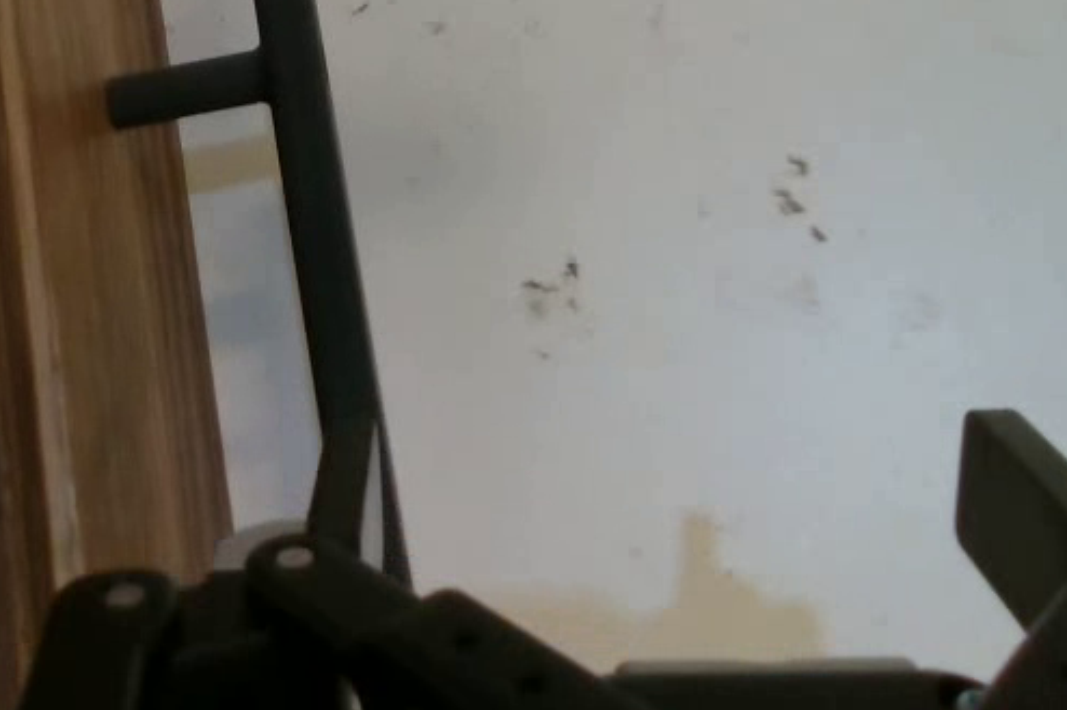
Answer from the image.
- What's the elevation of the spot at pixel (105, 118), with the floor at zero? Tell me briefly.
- Its height is 7.1 cm.
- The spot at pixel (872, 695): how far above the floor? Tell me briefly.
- Its height is 25.4 cm.
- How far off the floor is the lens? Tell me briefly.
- The camera is at 37.1 cm.
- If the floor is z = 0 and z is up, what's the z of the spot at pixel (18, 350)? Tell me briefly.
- It's 12.8 cm up.
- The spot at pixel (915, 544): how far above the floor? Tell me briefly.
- Its height is 0.0 cm.
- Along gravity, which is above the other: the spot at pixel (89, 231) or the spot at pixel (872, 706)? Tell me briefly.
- The spot at pixel (872, 706) is higher.
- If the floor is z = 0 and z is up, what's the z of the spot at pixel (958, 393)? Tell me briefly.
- Its height is 0.0 cm.
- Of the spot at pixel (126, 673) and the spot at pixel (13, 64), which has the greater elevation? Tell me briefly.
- It's the spot at pixel (126, 673).
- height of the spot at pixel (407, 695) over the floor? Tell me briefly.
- Its height is 25.9 cm.
